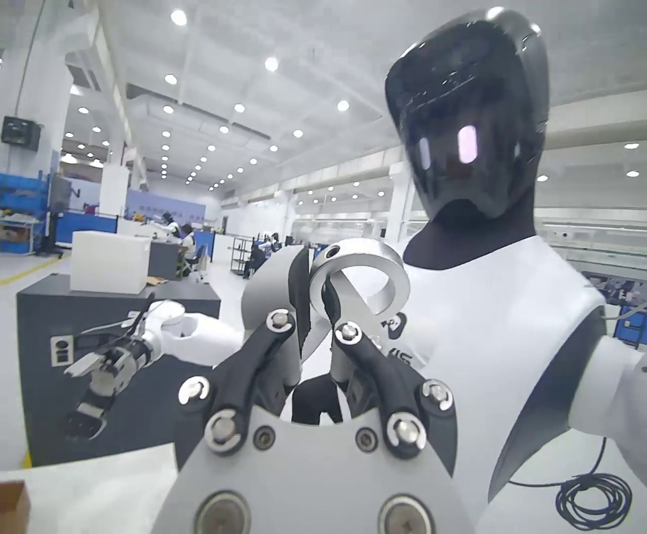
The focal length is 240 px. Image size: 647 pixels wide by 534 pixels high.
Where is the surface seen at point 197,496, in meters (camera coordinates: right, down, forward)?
(-0.025, 0.048, 0.048)

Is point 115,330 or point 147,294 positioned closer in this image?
point 115,330

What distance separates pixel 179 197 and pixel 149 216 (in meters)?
1.186

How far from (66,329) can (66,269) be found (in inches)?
170.12

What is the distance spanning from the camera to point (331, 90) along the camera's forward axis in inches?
187.31

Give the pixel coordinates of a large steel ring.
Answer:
(360, 275)

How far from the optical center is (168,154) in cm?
686.4

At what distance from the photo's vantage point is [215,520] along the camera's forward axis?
4.5 cm

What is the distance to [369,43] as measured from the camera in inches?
142.27

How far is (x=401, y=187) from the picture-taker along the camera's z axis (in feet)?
19.573

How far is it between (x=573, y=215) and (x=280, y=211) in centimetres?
735.2

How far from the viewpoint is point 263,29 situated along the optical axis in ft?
11.955

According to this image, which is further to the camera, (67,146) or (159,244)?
(67,146)

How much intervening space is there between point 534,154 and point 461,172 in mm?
75

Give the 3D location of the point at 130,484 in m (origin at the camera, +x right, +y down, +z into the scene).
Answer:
(-0.389, 0.451, 0.463)

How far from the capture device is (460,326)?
221mm

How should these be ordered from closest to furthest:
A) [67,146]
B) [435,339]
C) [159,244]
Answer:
1. [435,339]
2. [159,244]
3. [67,146]

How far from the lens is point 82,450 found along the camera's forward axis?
37.93 inches
